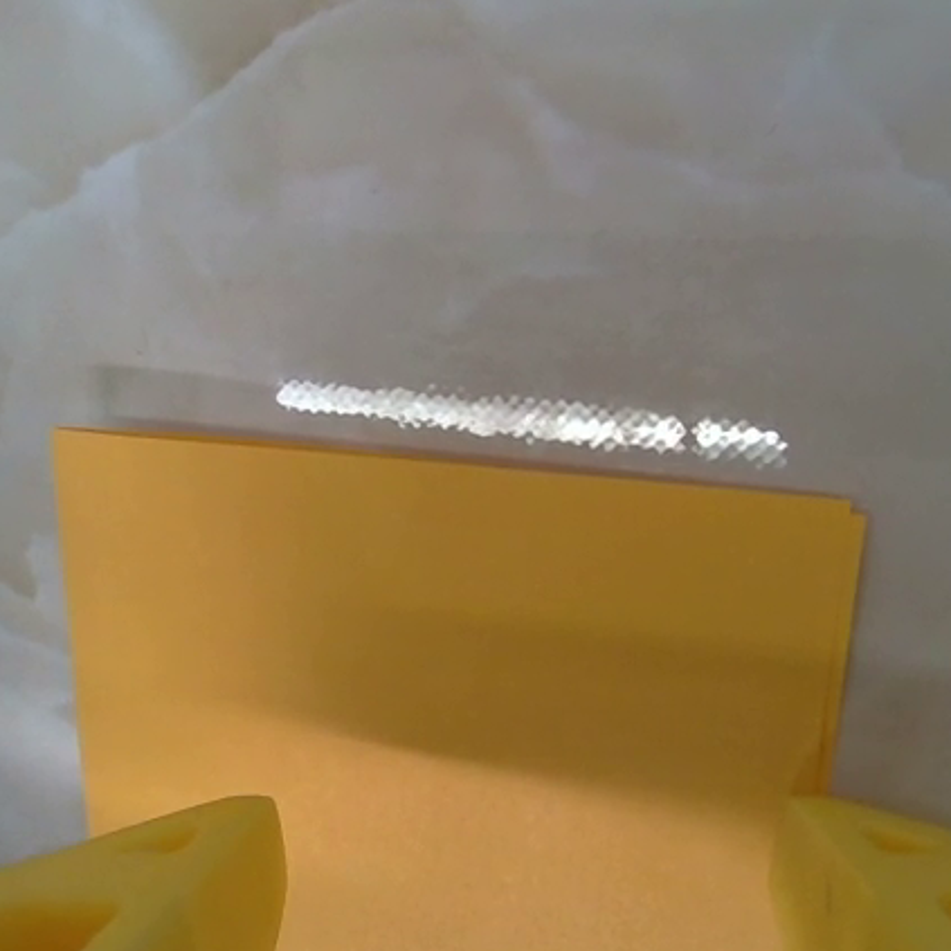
Q: How far across, left or right, is the paper at (x=462, y=608) from the jaws in inches? Format: JSON Use signs: + is right.
A: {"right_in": -0.3}
Q: In the gripper's frame, where vertically is the paper at (x=462, y=608) compared with the gripper's line of pointing in inches? Format: JSON Use signs: + is up.
A: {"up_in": 0.6}
Q: Along the approach axis, how far is the paper at (x=462, y=608) ahead of the jaws in inches? Format: JSON
A: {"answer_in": 0.8}
